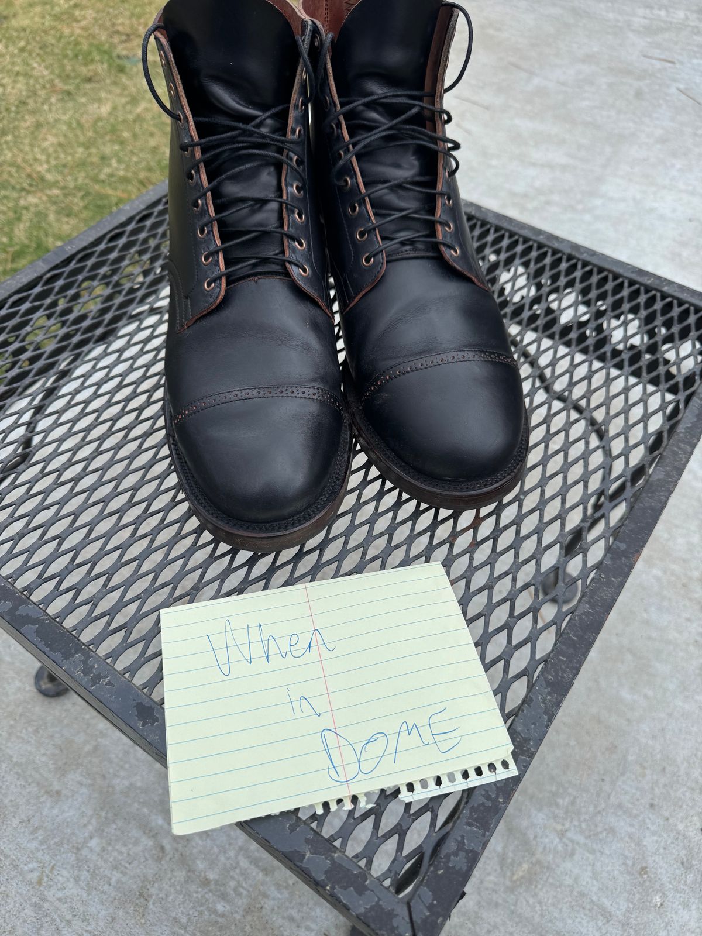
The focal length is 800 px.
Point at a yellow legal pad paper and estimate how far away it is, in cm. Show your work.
Position in the image: (324, 697)
Edge pixels: (167, 717), (484, 678)
Size in the image = √((484 − 167)² + (717 − 678)²) = 319 px
Real size ≈ 15.0 cm
Distance from the camera = focal length × real size / size in the image = 800 × 15.0 / 319 = 37.6 cm
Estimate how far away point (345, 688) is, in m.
0.379
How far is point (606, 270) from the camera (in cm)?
55.4
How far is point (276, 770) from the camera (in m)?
0.355
